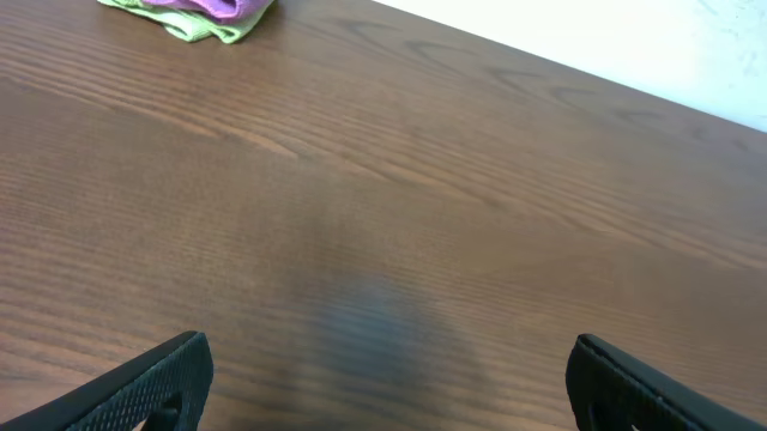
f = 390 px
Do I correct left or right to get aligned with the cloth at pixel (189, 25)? Left.
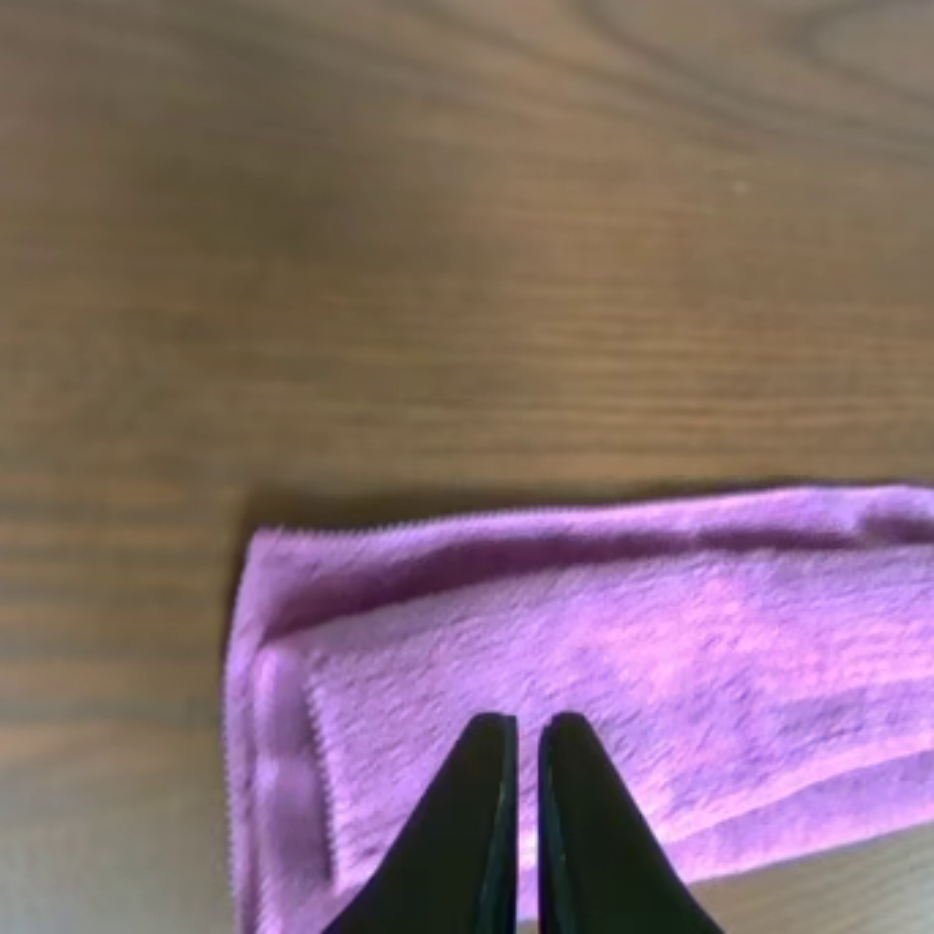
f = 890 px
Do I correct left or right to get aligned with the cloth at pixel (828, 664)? Right.
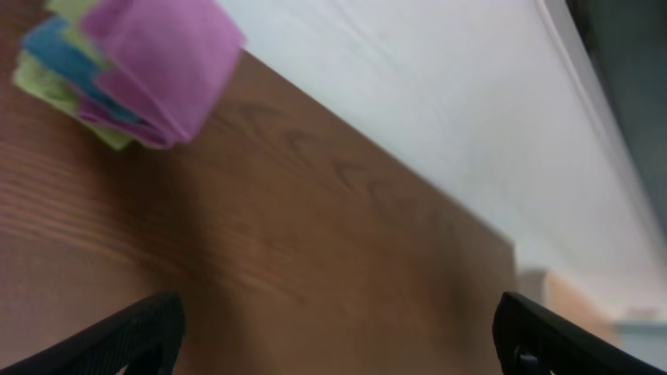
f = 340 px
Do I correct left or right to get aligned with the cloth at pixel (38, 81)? Left.
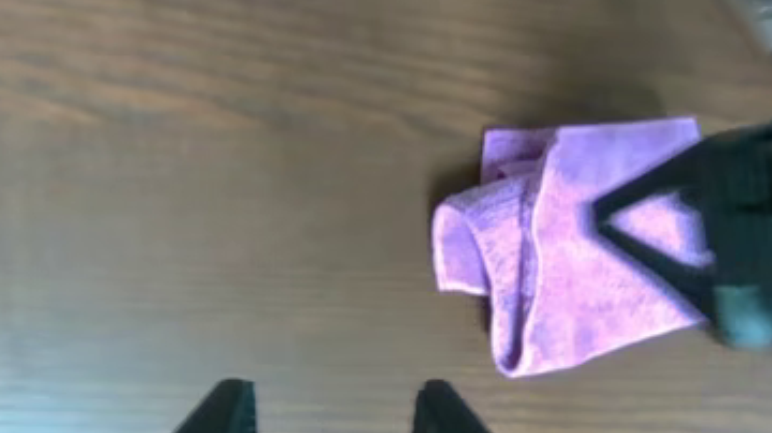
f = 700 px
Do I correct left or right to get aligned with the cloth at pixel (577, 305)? Right.
